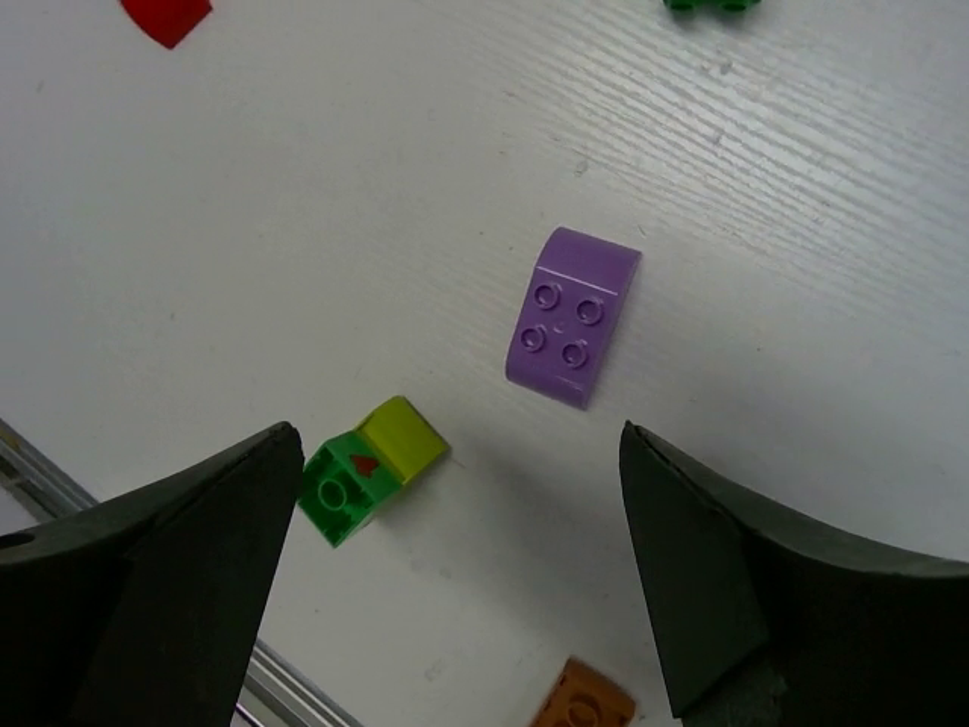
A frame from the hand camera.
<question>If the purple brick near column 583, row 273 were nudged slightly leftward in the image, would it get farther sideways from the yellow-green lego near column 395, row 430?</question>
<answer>no</answer>
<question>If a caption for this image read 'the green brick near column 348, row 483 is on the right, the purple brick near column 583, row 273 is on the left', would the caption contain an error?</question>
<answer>yes</answer>
